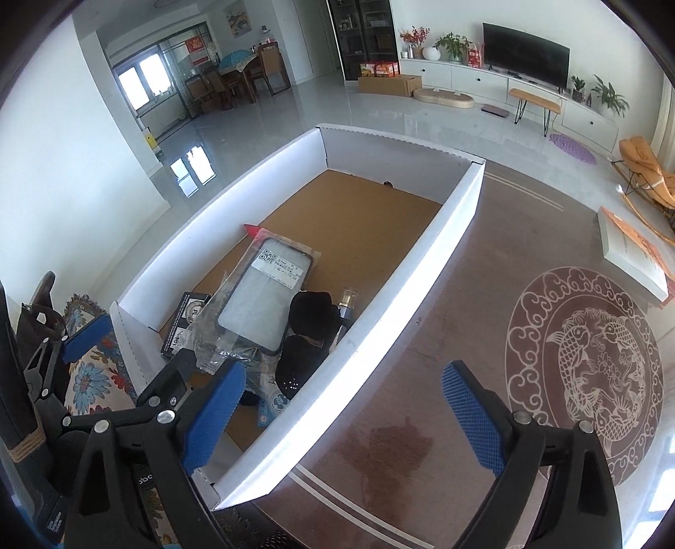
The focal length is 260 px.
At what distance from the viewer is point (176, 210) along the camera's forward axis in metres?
1.760

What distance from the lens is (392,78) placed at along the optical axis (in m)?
2.000

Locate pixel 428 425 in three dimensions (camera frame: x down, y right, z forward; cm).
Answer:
(14.1, 9.1, 23.5)

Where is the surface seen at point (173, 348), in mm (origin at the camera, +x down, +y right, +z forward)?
(75, -217, 279)

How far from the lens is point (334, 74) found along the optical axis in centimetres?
325.2

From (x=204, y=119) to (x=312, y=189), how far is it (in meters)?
4.722

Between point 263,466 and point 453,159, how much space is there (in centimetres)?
41.8

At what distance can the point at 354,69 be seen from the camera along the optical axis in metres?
2.366

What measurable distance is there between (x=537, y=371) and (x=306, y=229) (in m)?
0.395

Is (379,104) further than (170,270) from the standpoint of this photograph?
Yes

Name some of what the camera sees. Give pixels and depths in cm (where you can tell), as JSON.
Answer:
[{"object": "dark stain", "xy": [397, 448], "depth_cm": 22.8}, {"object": "white book", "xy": [633, 258]}, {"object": "small glass bottle", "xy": [348, 298]}, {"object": "case", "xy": [262, 296], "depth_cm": 26.5}]

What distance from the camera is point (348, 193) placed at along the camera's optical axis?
447 mm

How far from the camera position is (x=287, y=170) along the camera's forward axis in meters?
0.423

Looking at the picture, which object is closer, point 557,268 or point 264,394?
point 264,394

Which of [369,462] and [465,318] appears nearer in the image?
[369,462]

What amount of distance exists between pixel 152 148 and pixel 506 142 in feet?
13.798

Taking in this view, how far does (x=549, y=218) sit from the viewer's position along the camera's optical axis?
0.349 m

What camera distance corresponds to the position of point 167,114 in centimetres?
325.1
